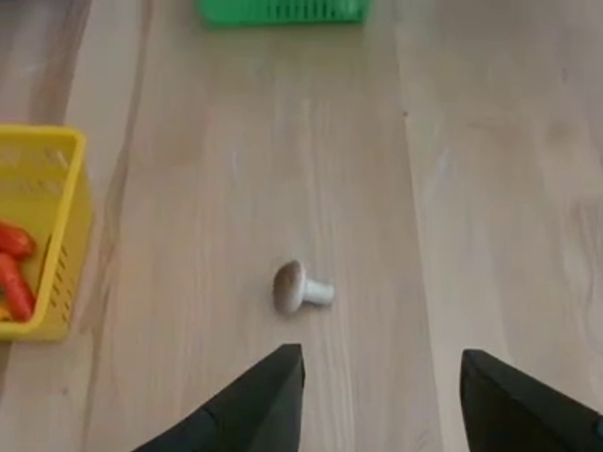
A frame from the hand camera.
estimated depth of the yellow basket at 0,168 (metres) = 0.281
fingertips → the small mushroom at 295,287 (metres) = 0.171
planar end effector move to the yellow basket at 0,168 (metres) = left by 0.203 / up by 0.016
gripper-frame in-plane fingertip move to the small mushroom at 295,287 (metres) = left by 0.035 / down by 0.045
